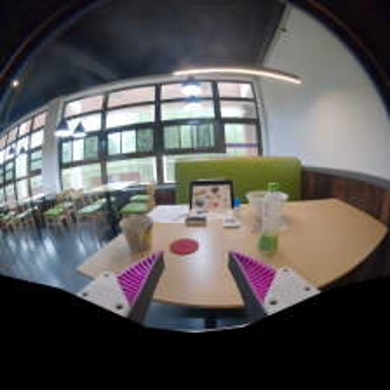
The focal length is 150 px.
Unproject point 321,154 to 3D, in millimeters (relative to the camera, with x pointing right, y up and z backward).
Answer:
(1334, 427, -1140)

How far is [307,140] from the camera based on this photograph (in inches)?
54.31

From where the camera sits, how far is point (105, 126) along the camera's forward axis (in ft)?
9.06

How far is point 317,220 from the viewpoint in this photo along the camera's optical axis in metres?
0.50

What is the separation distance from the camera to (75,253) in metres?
1.55

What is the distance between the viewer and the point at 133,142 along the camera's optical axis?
2.98 metres

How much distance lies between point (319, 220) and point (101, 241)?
8.459 ft

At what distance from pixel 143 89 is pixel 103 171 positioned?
2092mm

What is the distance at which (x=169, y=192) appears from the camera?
117.20 inches

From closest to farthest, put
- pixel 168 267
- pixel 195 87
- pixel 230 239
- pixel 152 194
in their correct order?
pixel 168 267, pixel 230 239, pixel 195 87, pixel 152 194

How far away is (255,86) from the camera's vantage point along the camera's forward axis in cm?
254.2

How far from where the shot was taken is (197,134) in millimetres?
3049

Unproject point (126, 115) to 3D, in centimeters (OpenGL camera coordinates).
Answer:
(-153.7, 175.4, -281.6)

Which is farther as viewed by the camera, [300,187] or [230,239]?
[300,187]

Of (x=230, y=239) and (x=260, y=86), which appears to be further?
(x=260, y=86)

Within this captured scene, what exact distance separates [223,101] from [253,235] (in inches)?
128.03

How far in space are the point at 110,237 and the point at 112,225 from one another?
22.3 cm
